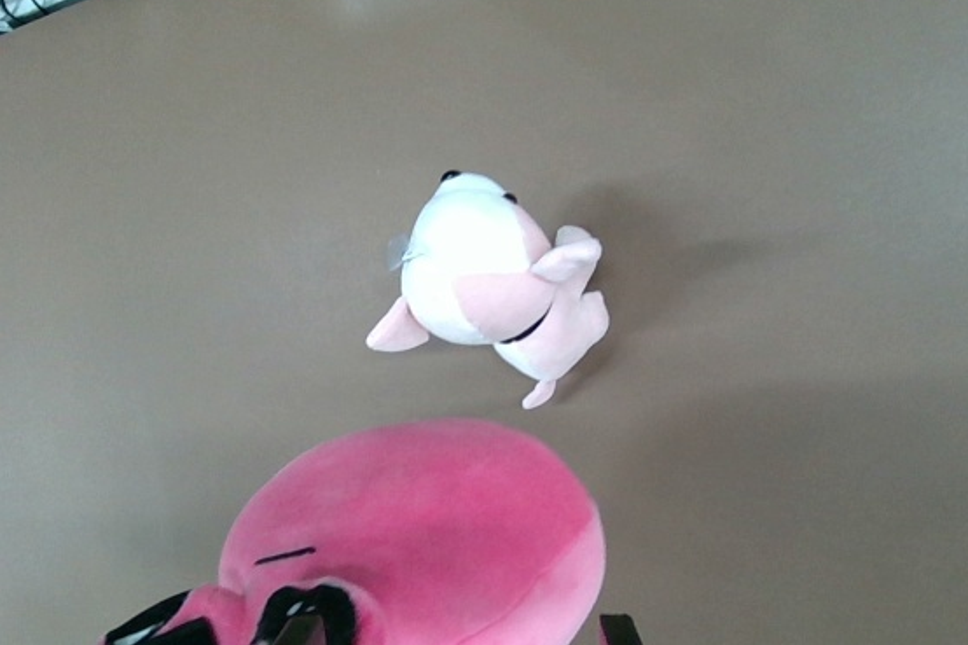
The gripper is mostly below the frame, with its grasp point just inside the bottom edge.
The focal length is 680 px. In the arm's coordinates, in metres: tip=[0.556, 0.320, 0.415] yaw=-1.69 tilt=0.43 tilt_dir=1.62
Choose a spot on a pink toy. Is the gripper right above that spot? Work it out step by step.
Pink toy: at (484, 278)
Spot straight below the gripper: (705, 379)
Offset right in the image ≈ -0.116 m
Offset up in the image ≈ 0.082 m
Image right, in the arm's axes = (cos(yaw), sin(yaw)) = (cos(-1.69), sin(-1.69)) = (-0.119, -0.993)
Image up, in the arm's axes = (-sin(yaw), cos(yaw)) = (0.993, -0.119)
Move = offset right × image right + offset up × image up = -0.116 × (-0.119, -0.993) + 0.082 × (0.993, -0.119) = (0.095, 0.105) m
New position = tip + move = (0.556, 0.320) + (0.095, 0.105) = (0.651, 0.425) m
Distance to move = √(0.095² + 0.105²) = 0.142 m
Lined up (within 0.02 m)? 0.142 ≥ 0.02, so no
